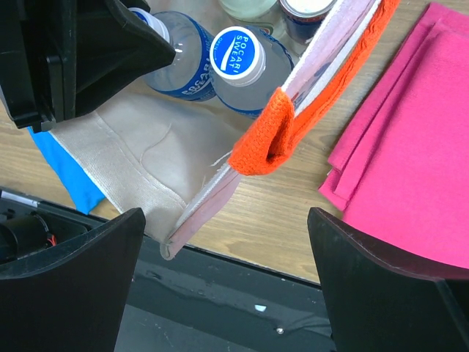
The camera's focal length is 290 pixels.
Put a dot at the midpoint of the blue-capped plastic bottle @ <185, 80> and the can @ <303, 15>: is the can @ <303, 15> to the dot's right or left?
right

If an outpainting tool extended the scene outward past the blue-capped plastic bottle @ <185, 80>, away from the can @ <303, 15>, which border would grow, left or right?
left

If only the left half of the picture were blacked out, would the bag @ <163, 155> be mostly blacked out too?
yes

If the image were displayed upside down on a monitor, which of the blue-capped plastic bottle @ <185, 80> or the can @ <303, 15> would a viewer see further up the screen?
the blue-capped plastic bottle

